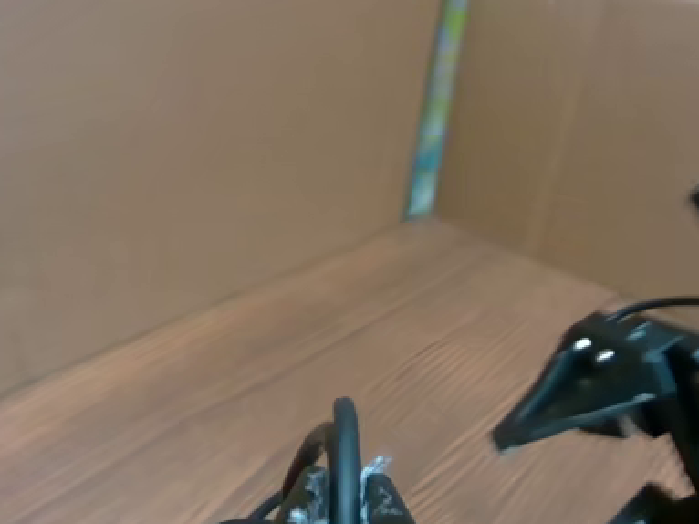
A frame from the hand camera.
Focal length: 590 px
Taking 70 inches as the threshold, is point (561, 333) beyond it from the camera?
nope
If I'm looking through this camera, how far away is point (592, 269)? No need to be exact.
37 inches
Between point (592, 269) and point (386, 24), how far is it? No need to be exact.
19 inches
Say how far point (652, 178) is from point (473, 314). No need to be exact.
13 inches
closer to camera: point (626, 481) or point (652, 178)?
point (626, 481)
